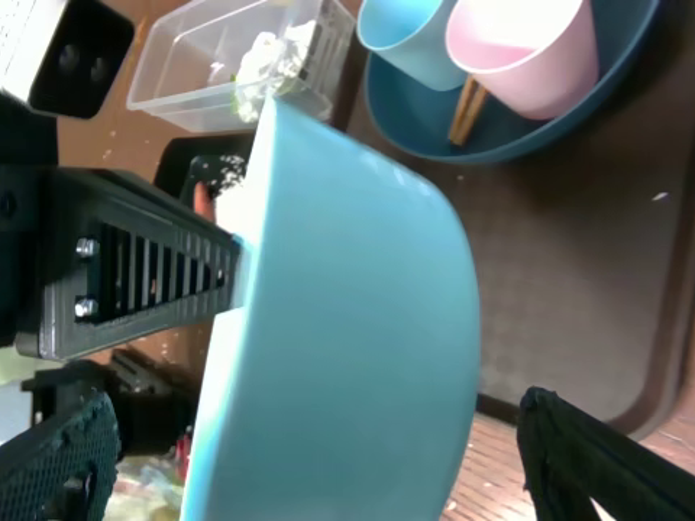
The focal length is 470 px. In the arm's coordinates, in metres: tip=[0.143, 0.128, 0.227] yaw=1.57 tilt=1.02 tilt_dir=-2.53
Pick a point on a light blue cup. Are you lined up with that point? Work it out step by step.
Light blue cup: pixel (338, 398)
Spot straight below the gripper: (604, 429)
Error right in the image ~ 0.016 m (as if seen from straight overhead; perspective puts the point's pixel left of the landing spot)
Error up in the image ~ 0.005 m
Image right, in the arm's axes = (cos(yaw), sin(yaw)) = (cos(1.57), sin(1.57)) = (0.001, 1.000)
Image up, in the arm's axes = (-sin(yaw), cos(yaw)) = (-1.000, 0.001)
Move = error right * image right + error up * image up = 0.016 * (0.001, 1.000) + 0.005 * (-1.000, 0.001) = (-0.005, 0.016) m
Target = tip + move = (0.143, 0.128) + (-0.005, 0.016) = (0.138, 0.144) m
Distance to move = sqrt((-0.005)**2 + 0.016**2) = 0.017 m
Lined up (within 0.02 m)? 0.017 < 0.02, so yes
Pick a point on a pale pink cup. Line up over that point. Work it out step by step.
Pale pink cup: pixel (521, 44)
Spot straight below the gripper: (604, 429)
Error right in the image ~ 0.009 m (as if seen from straight overhead; perspective puts the point's pixel left of the landing spot)
Error up in the image ~ 0.229 m
Image right, in the arm's axes = (cos(yaw), sin(yaw)) = (cos(1.57), sin(1.57)) = (0.001, 1.000)
Image up, in the arm's axes = (-sin(yaw), cos(yaw)) = (-1.000, 0.001)
Move = error right * image right + error up * image up = 0.009 * (0.001, 1.000) + 0.229 * (-1.000, 0.001) = (-0.229, 0.009) m
Target = tip + move = (0.143, 0.128) + (-0.229, 0.009) = (-0.086, 0.137) m
Distance to move = sqrt((-0.229)**2 + 0.009**2) = 0.229 m
Lined up before moving (within 0.02 m)? 0.229 >= 0.02, so no
